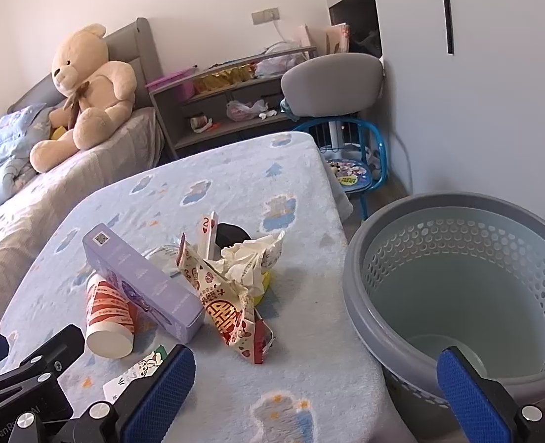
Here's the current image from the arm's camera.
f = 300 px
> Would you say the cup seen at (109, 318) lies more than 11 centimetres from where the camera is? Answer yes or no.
Yes.
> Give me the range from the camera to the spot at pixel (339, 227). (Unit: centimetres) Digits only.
36.5
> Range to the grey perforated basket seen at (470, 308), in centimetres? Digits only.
36.6
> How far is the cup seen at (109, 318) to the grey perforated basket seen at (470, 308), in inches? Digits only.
18.5
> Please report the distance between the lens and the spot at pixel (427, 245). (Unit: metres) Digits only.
0.357
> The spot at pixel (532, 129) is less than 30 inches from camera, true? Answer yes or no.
Yes.
